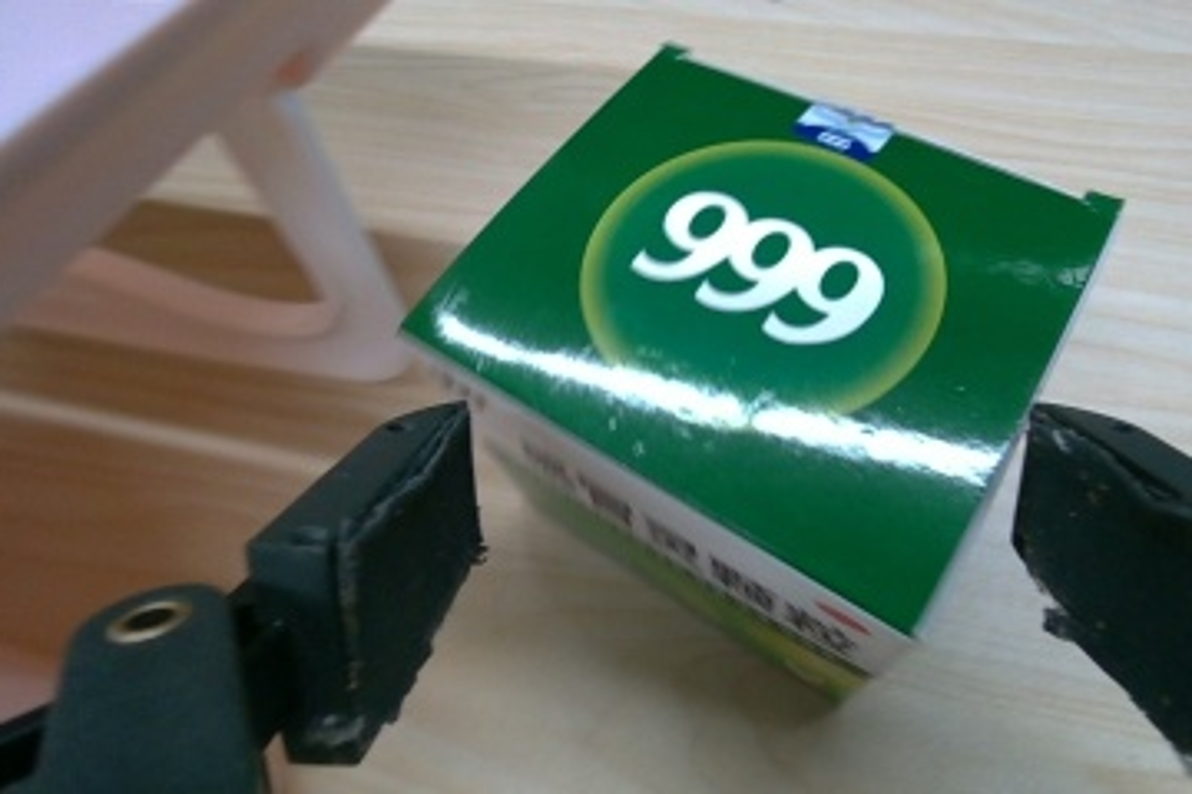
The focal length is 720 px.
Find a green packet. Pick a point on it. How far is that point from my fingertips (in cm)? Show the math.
Where the fingertips would meet: pixel (738, 438), depth ≈ 11.2 cm
Green packet: pixel (743, 325), depth ≈ 10.2 cm
Ahead = object depth − fingertip depth = 10.2 − 11.2 = -1.0 cm
Right of the fingertips ≈ 0.0 cm
Down from the fingertips ≈ -1.7 cm
Distance = √(ahead² + right² + down²) = √((-1.0)² + 0.0² + (-1.7)²) = 2.0 cm
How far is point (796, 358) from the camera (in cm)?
9.9
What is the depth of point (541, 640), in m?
0.16
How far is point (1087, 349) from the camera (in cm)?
18.4
